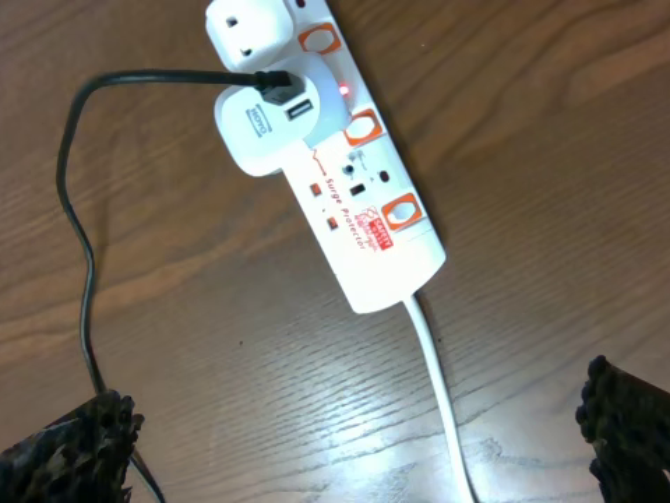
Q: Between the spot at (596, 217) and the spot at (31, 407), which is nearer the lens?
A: the spot at (596, 217)
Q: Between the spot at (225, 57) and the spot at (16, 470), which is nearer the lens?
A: the spot at (16, 470)
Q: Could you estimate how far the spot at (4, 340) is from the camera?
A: 35.1 cm
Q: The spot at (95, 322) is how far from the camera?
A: 33.7 cm
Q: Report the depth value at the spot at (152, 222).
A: 31.7 cm
